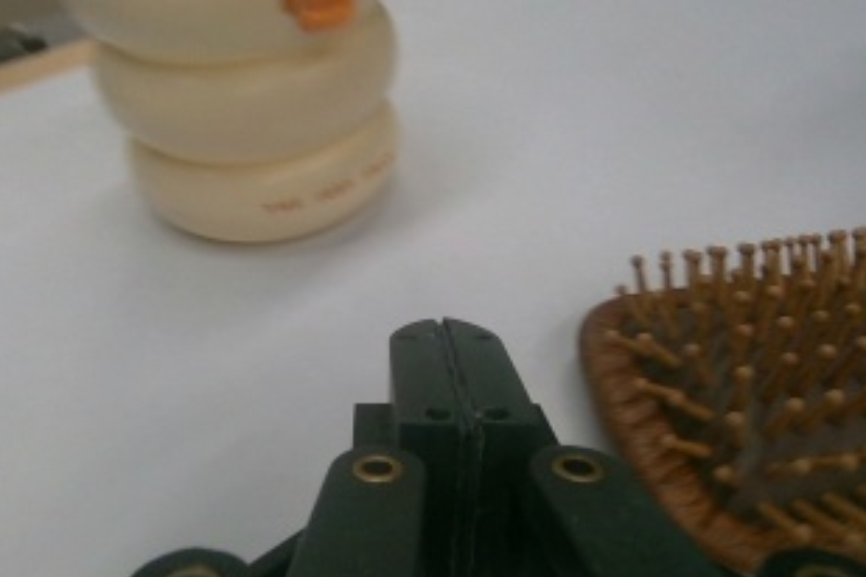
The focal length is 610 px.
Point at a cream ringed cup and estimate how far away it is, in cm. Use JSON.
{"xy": [250, 127], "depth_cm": 18.1}
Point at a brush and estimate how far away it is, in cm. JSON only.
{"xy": [791, 421], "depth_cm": 14.2}
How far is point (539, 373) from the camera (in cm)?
17.8
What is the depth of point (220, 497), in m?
0.16
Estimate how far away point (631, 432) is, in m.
0.15
